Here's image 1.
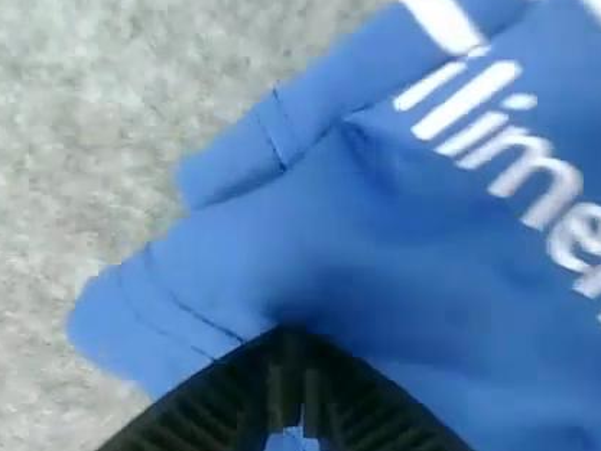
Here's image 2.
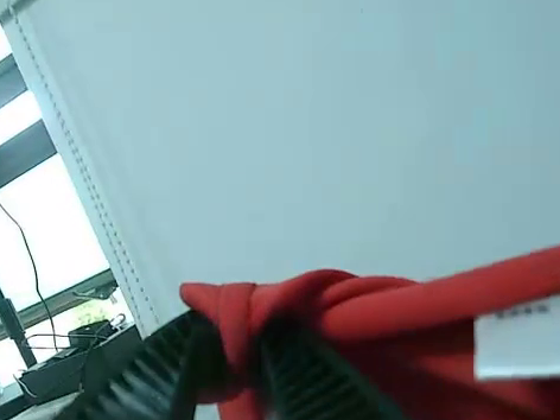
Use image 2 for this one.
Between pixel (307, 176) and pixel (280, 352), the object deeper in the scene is pixel (307, 176).
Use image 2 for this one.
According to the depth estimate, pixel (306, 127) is 60.8 cm from the camera.
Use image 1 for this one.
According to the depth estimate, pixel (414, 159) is 12.0 cm from the camera.
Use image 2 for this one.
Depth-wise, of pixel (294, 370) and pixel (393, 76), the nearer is pixel (294, 370).
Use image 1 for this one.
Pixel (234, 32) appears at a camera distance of 12.7 cm.
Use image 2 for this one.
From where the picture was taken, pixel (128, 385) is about 9.8 cm away.
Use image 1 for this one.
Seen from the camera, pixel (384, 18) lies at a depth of 12.2 cm.
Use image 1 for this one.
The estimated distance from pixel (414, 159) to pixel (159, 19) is 5.5 cm.
